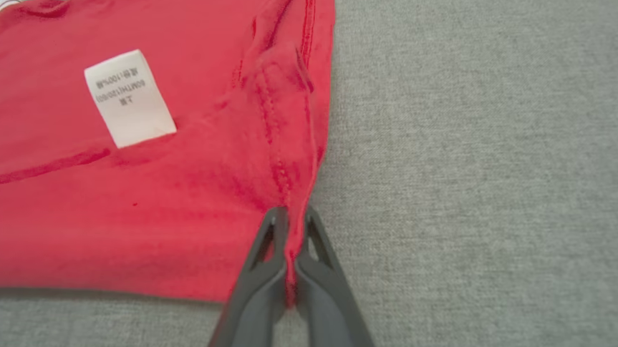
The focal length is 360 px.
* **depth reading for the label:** 13 centimetres.
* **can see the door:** No.
